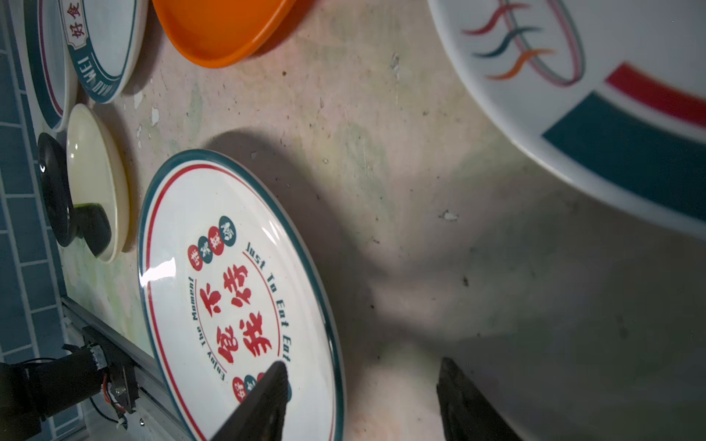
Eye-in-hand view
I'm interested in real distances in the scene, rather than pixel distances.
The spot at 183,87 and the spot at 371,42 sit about 6.0in from each other.
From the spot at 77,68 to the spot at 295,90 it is 10.7in.
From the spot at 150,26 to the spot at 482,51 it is 9.6in.
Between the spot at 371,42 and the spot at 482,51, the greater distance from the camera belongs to the spot at 371,42.
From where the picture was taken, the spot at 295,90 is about 4.8in away.
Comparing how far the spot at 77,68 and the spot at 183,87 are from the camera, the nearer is the spot at 183,87.
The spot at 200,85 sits 6.4in from the camera.
